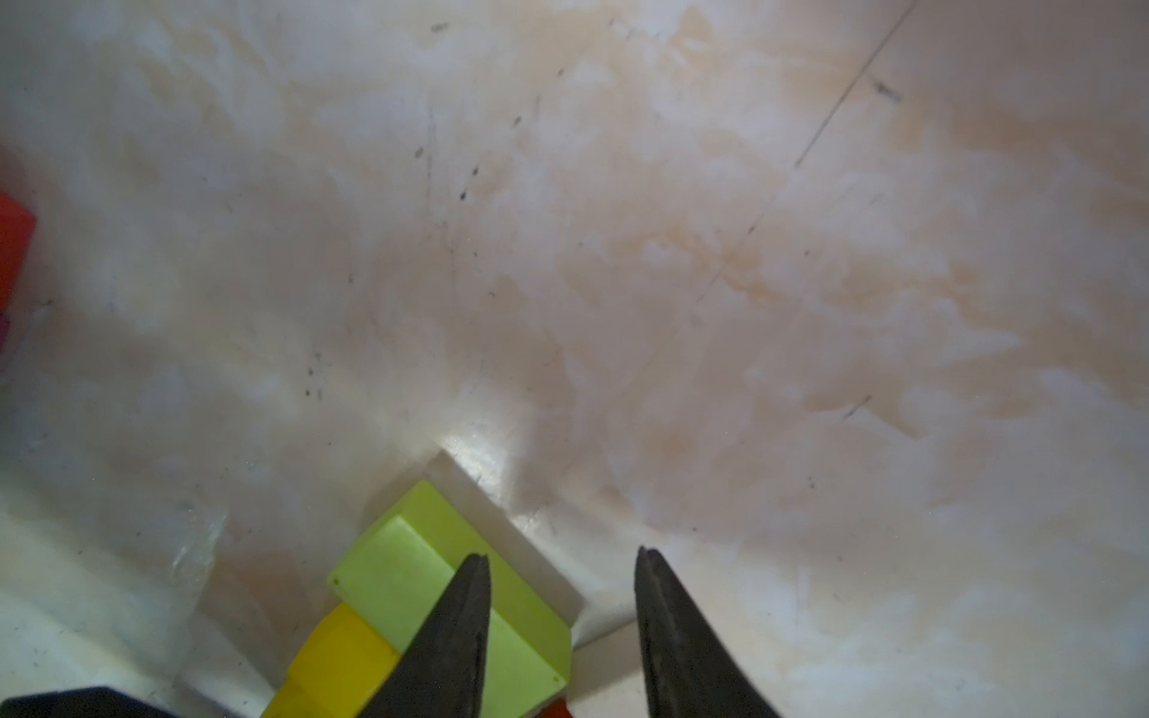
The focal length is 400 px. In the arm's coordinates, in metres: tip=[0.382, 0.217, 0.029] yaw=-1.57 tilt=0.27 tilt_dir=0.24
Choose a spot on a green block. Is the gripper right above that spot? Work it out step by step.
Green block: at (398, 560)
Where the gripper would land: (566, 531)
Offset right in the image ≈ -0.040 m
Offset up in the image ≈ 0.001 m
Image right, in the arm's axes = (cos(yaw), sin(yaw)) = (cos(-1.57), sin(-1.57)) = (0.001, -1.000)
Image up, in the arm's axes = (-sin(yaw), cos(yaw)) = (1.000, 0.001)
Move = offset right × image right + offset up × image up = -0.040 × (0.001, -1.000) + 0.001 × (1.000, 0.001) = (0.001, 0.040) m
New position = tip + move = (0.382, 0.217) + (0.001, 0.040) = (0.383, 0.257) m
Length of the move = √(0.001² + 0.040²) = 0.040 m
Lined up (within 0.02 m)? 0.040 ≥ 0.02, so no
